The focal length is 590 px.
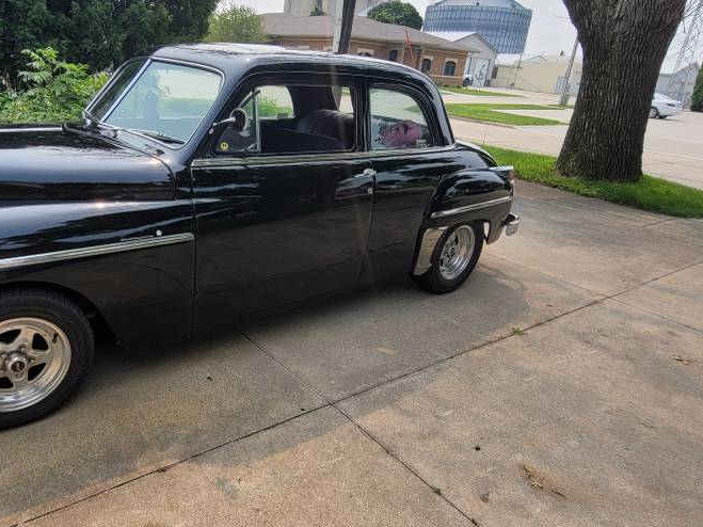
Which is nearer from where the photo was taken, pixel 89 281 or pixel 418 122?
pixel 89 281

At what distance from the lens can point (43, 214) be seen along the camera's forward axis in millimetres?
2459

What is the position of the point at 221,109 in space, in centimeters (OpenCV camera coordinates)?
(-72, -84, 312)

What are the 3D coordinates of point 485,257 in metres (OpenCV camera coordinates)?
(1.30, -0.06, 6.16)

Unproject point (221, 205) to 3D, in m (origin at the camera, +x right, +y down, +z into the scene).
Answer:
(-0.71, -0.31, 3.10)

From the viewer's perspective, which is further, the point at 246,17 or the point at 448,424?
the point at 246,17

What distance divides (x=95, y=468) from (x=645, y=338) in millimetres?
3904

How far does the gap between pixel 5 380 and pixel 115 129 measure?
1624 millimetres

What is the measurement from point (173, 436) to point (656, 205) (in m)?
8.15

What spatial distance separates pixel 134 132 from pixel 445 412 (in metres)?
2.38

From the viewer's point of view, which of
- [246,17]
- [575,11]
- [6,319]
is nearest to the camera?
[6,319]

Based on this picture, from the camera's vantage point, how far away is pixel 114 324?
2.81 meters

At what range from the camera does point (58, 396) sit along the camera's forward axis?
8.79 feet

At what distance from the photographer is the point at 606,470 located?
3038 mm

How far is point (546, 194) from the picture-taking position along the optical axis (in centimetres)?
923

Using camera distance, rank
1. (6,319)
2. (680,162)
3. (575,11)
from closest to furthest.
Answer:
(6,319), (575,11), (680,162)

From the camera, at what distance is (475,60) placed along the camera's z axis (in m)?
65.3

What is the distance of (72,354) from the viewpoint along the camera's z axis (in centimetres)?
266

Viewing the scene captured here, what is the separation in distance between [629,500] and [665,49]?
27.2 feet

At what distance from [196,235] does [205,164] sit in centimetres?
38

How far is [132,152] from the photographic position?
304cm

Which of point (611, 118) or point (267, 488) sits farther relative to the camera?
point (611, 118)

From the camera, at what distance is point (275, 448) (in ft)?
9.12
